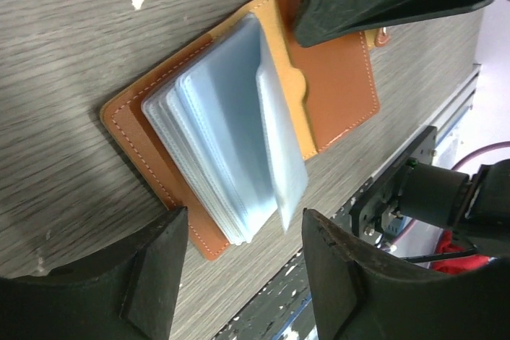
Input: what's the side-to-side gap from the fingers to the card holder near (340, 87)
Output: Right 6.0 centimeters.
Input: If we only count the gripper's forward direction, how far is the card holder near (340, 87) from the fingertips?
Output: About 8.4 centimeters.
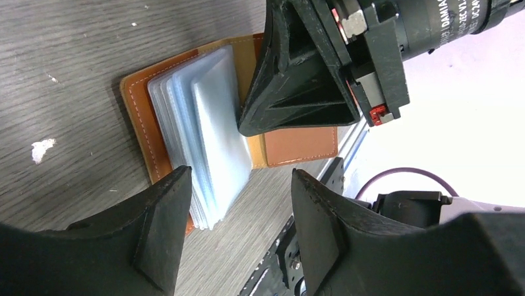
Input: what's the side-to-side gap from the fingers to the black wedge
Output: Right 2.9 centimeters.
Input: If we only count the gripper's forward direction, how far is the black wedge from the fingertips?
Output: About 3.8 centimeters.
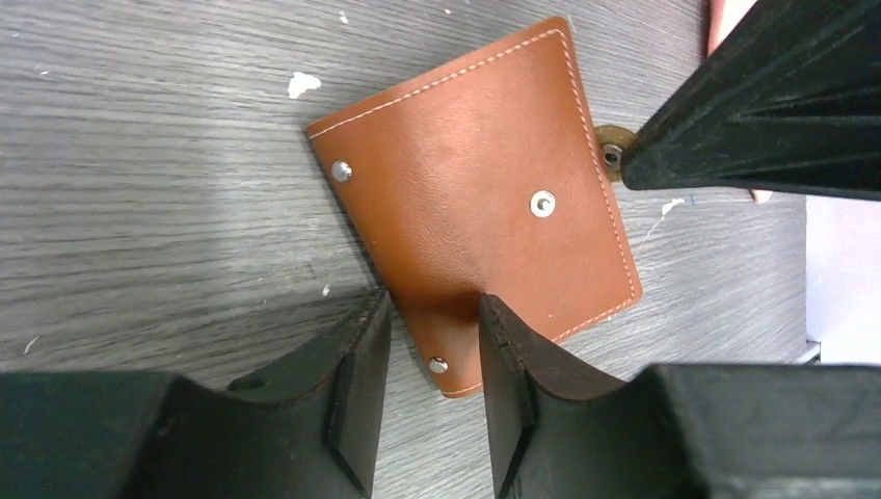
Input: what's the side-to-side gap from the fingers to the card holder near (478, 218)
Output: Right 1.4 centimeters.
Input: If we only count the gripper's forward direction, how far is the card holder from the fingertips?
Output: About 1.6 centimeters.
